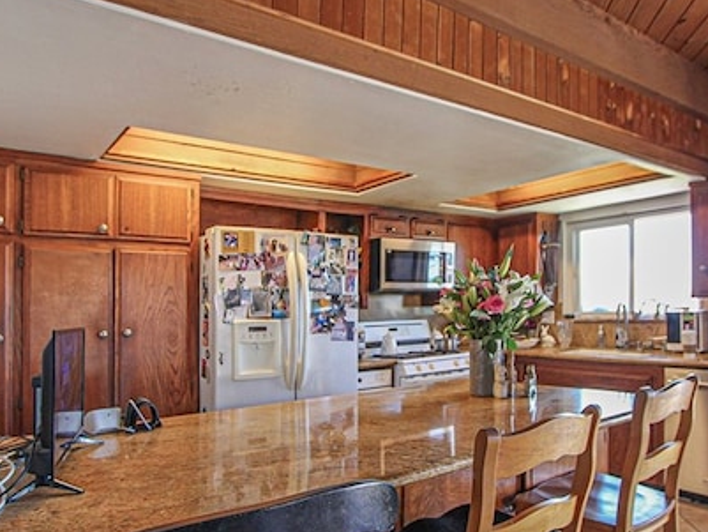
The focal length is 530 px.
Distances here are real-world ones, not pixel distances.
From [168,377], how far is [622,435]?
2.83 meters

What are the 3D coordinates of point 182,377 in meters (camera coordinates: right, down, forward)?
(-1.06, 0.71, 3.48)

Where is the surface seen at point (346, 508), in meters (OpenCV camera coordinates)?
(-0.01, 0.36, 0.77)

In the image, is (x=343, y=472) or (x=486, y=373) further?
(x=486, y=373)

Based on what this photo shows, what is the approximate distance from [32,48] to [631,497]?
2325 millimetres

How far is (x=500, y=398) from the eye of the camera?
207 cm

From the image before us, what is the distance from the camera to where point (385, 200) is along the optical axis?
441cm

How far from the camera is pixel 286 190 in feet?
13.2

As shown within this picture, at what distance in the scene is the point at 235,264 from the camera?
3401 millimetres

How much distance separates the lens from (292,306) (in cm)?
347

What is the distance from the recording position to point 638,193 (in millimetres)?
3905

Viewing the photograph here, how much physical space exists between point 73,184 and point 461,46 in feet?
7.79

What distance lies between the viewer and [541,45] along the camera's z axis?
2.27m

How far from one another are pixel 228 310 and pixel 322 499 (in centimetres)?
269

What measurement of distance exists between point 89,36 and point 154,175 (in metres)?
1.79

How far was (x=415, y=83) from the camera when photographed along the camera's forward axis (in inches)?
79.2

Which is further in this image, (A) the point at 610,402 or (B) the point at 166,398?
(B) the point at 166,398

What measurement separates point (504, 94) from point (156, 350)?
2.53m

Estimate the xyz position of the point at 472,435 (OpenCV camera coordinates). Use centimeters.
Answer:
(36, 51, 151)

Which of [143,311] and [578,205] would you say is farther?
[578,205]

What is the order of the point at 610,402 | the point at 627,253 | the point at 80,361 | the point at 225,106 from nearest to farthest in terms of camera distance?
the point at 80,361, the point at 610,402, the point at 225,106, the point at 627,253

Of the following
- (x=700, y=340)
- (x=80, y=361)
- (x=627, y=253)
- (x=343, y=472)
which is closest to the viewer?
(x=343, y=472)

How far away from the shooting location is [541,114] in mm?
2350
